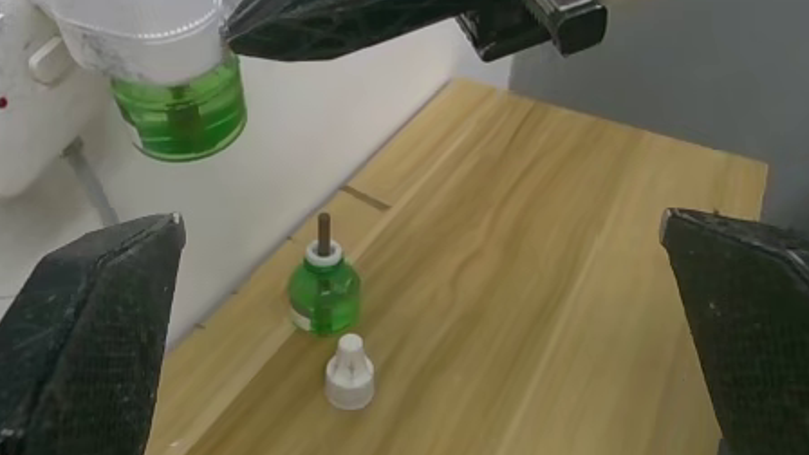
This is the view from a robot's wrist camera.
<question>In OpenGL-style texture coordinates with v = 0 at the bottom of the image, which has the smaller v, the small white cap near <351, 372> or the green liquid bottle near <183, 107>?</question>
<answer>The small white cap</answer>
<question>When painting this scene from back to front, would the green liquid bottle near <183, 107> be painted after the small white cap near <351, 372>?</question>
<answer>Yes</answer>
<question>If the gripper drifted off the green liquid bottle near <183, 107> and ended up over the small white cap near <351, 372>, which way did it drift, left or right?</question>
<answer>Right</answer>
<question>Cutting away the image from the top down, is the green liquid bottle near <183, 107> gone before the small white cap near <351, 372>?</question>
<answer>Yes</answer>
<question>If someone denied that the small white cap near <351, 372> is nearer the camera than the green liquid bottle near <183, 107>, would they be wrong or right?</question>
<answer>Right</answer>
